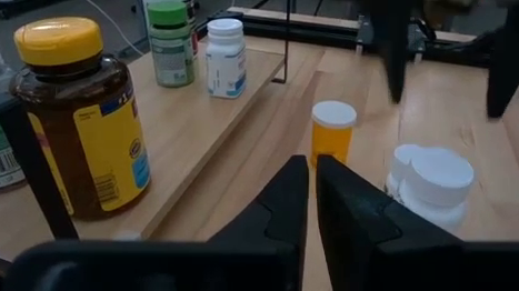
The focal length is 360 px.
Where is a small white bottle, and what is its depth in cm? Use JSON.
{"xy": [226, 54], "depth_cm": 39.9}
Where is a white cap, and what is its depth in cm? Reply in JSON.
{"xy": [333, 113], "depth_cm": 36.5}
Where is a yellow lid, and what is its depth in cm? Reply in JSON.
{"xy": [57, 41], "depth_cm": 20.8}
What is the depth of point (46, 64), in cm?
21.0
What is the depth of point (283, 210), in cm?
7.0
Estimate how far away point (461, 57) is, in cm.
65.3
